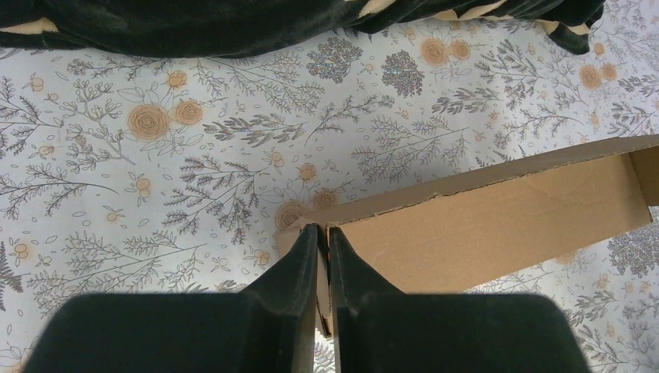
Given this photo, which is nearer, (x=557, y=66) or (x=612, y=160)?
(x=612, y=160)

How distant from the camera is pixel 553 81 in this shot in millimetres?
483

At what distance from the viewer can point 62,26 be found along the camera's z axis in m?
0.30

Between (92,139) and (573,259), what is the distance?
0.60m

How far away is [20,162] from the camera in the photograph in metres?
0.31

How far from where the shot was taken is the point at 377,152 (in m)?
0.40

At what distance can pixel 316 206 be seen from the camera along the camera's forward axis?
376mm

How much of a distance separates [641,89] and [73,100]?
0.78 metres

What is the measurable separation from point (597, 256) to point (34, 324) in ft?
2.17

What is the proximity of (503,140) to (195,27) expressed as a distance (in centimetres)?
39.3

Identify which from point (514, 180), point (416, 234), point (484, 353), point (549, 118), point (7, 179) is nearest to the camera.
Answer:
point (484, 353)

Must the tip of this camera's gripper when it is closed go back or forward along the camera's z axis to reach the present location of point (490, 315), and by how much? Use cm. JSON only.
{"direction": "back", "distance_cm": 11.7}

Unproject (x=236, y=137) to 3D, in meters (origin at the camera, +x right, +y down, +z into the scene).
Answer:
(-0.103, -0.057, 0.365)

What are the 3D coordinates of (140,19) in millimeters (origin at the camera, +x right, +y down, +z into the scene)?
(-161, -144, 278)

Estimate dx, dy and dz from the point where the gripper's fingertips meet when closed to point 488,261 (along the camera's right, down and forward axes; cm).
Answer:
(10.6, 2.9, 7.1)

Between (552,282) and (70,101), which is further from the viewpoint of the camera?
(552,282)

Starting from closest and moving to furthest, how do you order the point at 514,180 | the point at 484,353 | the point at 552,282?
the point at 484,353
the point at 514,180
the point at 552,282

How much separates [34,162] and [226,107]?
0.617 ft

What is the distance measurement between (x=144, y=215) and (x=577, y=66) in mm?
621

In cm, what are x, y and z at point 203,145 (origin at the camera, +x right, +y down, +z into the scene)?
(-13.6, -4.7, 35.6)

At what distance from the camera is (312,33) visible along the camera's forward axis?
32.9 centimetres

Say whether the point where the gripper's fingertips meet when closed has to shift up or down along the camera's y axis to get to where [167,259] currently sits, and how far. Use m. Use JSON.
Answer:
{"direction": "down", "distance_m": 0.050}

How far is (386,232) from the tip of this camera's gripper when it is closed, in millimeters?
63

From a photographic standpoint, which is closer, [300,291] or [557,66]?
[300,291]

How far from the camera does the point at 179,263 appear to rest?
335 millimetres

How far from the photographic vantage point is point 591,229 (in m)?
0.24

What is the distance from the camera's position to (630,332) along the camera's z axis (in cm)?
45.4
